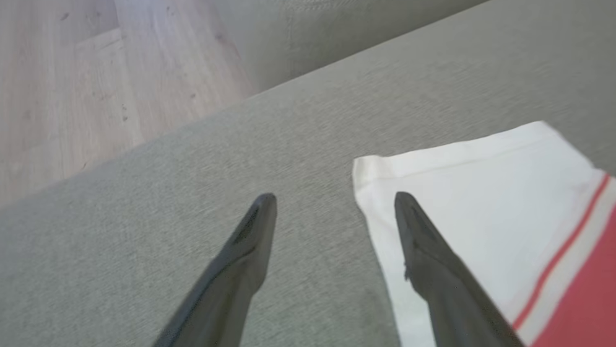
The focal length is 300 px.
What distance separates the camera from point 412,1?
1.119ft

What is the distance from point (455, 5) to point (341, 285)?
37.0cm

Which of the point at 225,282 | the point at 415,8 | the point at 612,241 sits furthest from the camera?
the point at 415,8

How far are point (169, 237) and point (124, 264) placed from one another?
0.029 meters

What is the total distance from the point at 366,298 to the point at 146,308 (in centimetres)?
11.7

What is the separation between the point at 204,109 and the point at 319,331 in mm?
659

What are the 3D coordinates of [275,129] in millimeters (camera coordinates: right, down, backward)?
(-22, -31, -215)

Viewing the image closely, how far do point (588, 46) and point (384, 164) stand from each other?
0.191 metres

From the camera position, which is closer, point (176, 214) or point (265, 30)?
point (176, 214)

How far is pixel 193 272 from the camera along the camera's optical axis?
0.560 feet

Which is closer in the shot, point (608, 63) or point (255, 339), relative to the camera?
point (255, 339)

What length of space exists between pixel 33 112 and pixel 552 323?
1.027 meters

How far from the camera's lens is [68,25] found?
2.933ft

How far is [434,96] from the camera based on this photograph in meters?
0.205

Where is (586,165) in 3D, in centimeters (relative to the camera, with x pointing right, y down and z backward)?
(16.3, -0.5, -16.1)

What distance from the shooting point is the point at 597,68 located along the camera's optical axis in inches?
7.66

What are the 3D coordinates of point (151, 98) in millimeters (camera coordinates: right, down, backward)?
(-371, -178, -751)

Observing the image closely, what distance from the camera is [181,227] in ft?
0.609

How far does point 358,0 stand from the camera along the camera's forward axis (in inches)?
13.01

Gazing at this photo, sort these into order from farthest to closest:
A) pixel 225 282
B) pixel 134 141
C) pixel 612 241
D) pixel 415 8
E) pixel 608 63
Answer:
pixel 134 141 > pixel 415 8 > pixel 608 63 > pixel 612 241 > pixel 225 282

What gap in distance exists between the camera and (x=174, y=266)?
0.572 feet

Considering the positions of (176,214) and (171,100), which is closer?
(176,214)

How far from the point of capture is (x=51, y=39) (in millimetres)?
874
